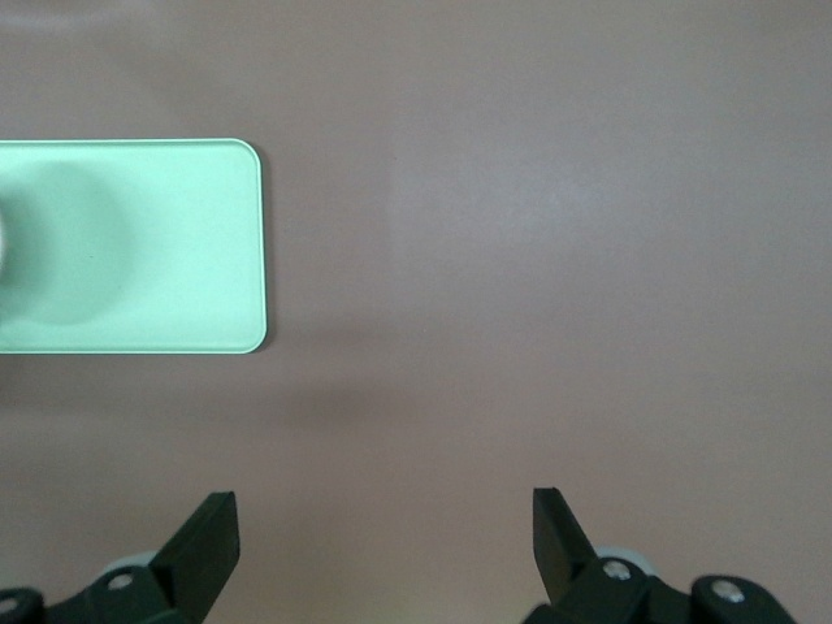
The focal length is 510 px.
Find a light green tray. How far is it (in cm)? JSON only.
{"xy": [131, 239], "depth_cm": 63.1}
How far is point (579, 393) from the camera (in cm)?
64.4
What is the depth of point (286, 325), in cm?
64.2
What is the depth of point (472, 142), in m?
0.61
